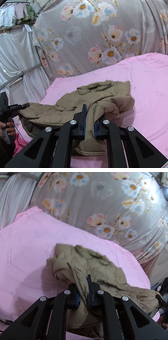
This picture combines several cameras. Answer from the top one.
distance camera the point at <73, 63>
The camera depth at the point at <73, 63> is 99.9 cm.

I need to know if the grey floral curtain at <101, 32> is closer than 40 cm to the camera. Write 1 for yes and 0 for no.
0

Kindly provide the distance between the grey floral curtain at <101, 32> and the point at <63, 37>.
The real-world distance between the grey floral curtain at <101, 32> and the point at <63, 37> is approximately 43.4 cm.

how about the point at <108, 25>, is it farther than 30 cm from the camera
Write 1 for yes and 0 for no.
1

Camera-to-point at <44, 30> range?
Relative to the camera, the point at <44, 30> sits at a depth of 79.8 cm.

